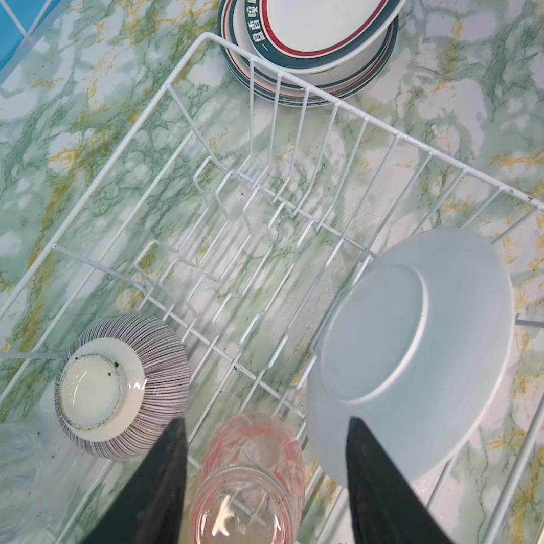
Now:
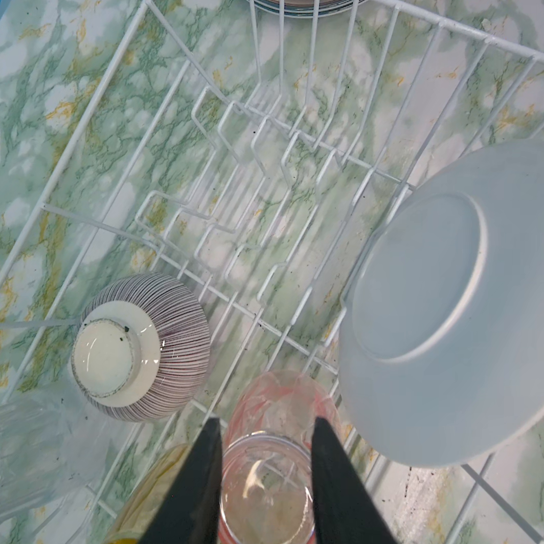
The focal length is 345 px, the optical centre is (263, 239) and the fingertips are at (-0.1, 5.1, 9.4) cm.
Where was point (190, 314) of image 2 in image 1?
[174, 354]
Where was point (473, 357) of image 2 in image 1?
[416, 399]
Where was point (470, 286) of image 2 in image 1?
[415, 341]
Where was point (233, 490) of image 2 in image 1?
[207, 520]
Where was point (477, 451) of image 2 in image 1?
[417, 475]
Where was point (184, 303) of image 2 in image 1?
[169, 344]
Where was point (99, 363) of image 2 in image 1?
[86, 396]
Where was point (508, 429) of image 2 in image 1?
[440, 456]
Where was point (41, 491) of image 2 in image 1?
[9, 527]
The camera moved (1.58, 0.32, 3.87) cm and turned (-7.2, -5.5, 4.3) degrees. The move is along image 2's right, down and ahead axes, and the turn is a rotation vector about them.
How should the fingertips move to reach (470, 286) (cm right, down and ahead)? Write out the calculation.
Match in image 1: (415, 341)
Lens distortion: small
Without the rotation = (415, 341) rotated by (7.2, 5.5, -4.3) degrees = (457, 286)
Parallax in x = 457 - 470 = -13 px
Pixels from centre = 457 - 263 = 194 px
Depth = (focal length · move right - pixels from centre · move ahead) / parallax = (345 · 1.58 - 194 · 3.87) / (-13) = (545.1 - 750.78) / (-13) = -205.68 / (-13) = 15.8 cm
Right of the camera ≈ 9.5 cm
Down from the camera ≈ 2.0 cm
Offset = (right, down, depth) - fingertips = (9.5, 2.0, 15.8) - (-0.1, 5.1, 9.4) = (9.6, -3.1, 6.4) cm
Between the fingers? no
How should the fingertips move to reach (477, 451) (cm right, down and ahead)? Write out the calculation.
Match in image 1: (417, 475)
Lens distortion: small, but non-square pixels can throw off triangulation
Depth ≈ 13.2 cm
Right of the camera ≈ 8.2 cm
Down from the camera ≈ 7.6 cm
Offset = (right, down, depth) - fingertips = (8.2, 7.6, 13.2) - (-0.1, 5.1, 9.4) = (8.3, 2.5, 3.8) cm
Between the fingers? no
